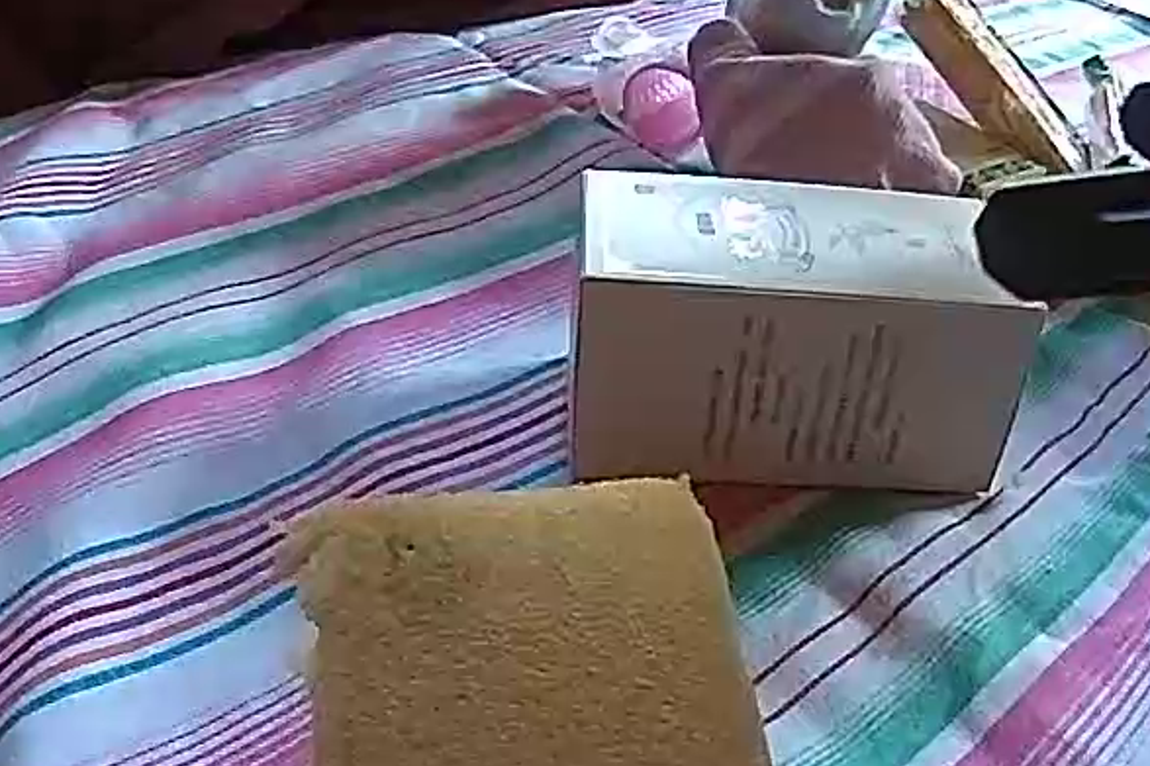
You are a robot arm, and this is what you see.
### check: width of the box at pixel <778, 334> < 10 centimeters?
Yes

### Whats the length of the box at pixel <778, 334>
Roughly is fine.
9 centimeters

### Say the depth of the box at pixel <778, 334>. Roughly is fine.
24 centimeters

